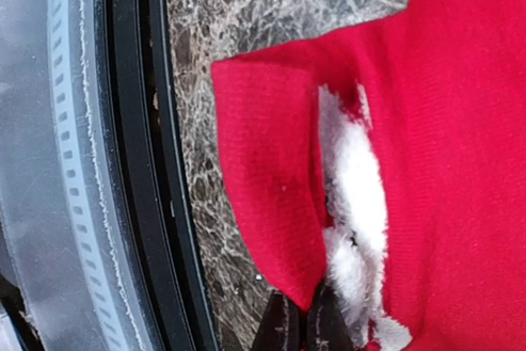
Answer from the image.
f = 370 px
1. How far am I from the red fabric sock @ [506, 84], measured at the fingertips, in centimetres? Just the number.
6.2
